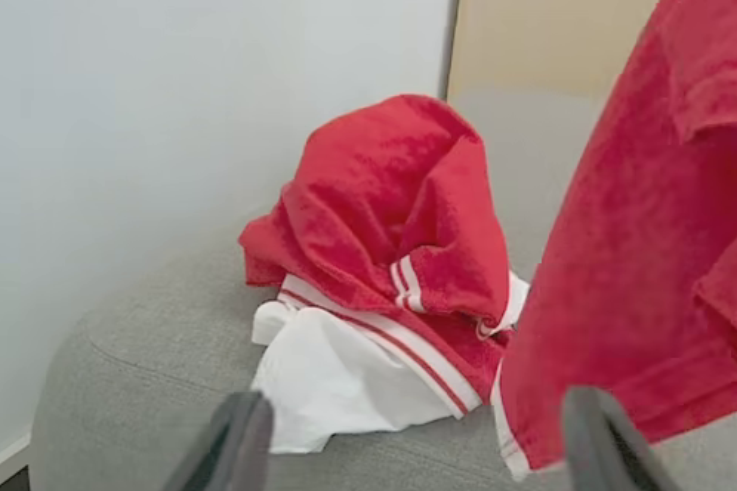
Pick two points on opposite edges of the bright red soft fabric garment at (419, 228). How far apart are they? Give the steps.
Physical span ≈ 14.1 cm
Endpoints: (358, 325), (478, 136)
Span in pixels = √((478 − 358)² + (325 − 136)²) = 224 px
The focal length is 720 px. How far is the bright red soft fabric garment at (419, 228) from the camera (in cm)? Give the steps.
Distance = focal length × physical span / span in pixels = 720 × 14.1 / 224 = 45.3 cm
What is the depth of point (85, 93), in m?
0.69
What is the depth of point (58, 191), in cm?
70.2
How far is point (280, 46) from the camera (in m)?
0.97
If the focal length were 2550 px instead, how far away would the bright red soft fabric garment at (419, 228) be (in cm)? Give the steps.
Distance = focal length × physical span / span in pixels = 2550 × 14.1 / 224 = 160.5 cm
